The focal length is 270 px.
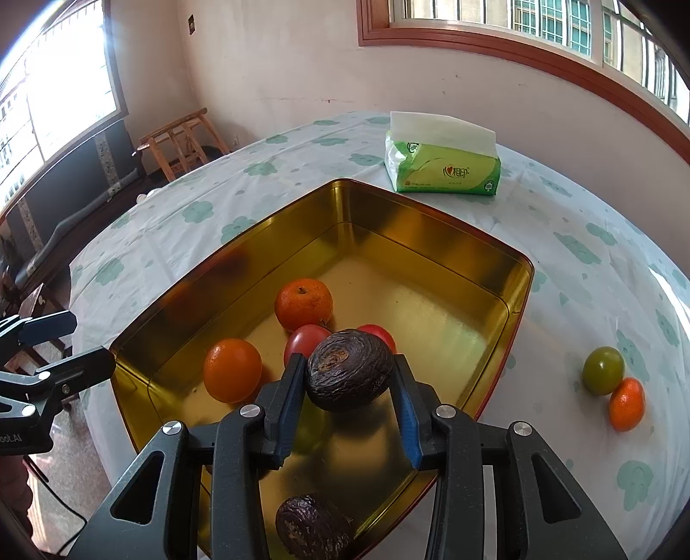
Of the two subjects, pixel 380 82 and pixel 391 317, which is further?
pixel 380 82

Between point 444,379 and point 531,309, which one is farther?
point 531,309

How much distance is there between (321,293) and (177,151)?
4.495 ft

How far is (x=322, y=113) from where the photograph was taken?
0.988 metres

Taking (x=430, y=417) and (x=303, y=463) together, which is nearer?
(x=430, y=417)

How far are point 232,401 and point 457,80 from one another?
874 millimetres

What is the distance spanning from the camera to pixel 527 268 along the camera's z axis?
0.143 meters

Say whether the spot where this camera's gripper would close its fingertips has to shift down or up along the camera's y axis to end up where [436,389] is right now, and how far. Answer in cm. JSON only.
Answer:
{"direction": "down", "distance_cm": 2.3}

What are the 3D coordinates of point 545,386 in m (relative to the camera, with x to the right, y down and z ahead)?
(0.137, 0.065, 0.136)

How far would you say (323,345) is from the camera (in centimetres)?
11.3

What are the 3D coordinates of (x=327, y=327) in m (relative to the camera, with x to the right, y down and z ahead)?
(-0.013, 0.024, 0.181)

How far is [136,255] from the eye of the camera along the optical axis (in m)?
0.256

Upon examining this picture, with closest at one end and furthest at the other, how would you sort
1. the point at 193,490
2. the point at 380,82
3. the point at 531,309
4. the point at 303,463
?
1. the point at 193,490
2. the point at 303,463
3. the point at 531,309
4. the point at 380,82

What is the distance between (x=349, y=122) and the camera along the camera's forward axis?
0.508m

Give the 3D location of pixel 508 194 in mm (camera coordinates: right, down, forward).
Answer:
(218, -130, 290)

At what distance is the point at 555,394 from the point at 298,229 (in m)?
0.235

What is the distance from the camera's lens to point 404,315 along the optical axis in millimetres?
183

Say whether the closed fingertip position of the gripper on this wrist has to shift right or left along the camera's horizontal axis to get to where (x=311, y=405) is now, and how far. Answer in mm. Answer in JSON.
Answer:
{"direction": "left", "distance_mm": 22}

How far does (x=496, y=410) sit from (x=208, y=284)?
0.207m

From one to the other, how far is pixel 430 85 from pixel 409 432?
893mm

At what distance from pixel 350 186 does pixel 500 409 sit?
0.669 ft

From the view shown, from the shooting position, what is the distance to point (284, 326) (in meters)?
0.165

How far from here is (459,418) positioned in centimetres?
7.2

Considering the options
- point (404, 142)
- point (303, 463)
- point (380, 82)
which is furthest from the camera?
point (380, 82)

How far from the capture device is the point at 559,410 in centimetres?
12.3

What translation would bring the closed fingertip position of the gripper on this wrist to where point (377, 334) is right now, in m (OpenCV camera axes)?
(0.016, -0.013, 0.014)

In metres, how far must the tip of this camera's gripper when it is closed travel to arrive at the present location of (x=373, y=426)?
0.043
